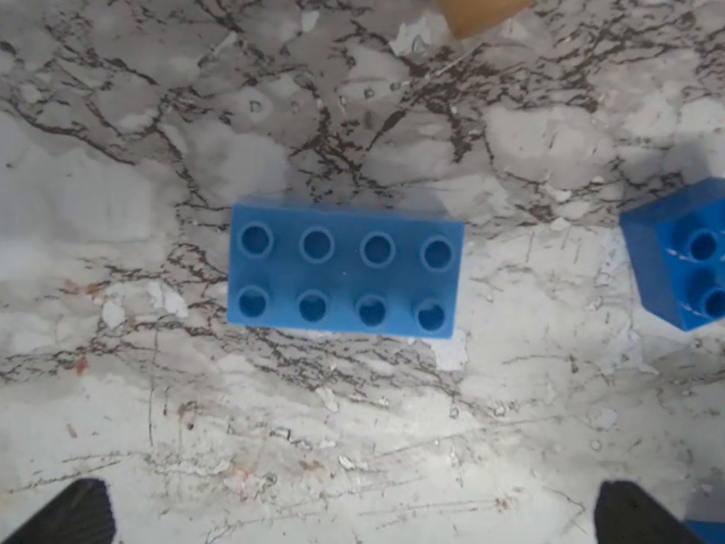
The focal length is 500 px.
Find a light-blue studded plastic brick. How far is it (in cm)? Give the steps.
Position in the image: (332, 270)
Edges: (230, 262), (458, 278)
Span in pixels = √((458 - 230)² + (278 - 262)²) = 229 px
True span ≈ 6.3 cm
Distance from the camera = focal length × true span / span in pixels = 500 × 6.3 / 229 = 13.8 cm
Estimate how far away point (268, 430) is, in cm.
16.6
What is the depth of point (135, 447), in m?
0.165
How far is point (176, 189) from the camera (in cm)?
15.3
